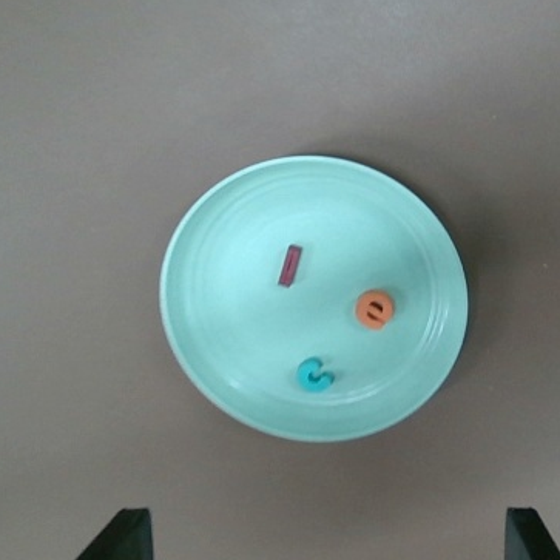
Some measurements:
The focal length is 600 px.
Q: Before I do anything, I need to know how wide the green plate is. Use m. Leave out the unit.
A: 0.196
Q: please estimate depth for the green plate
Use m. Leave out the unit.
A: 0.408
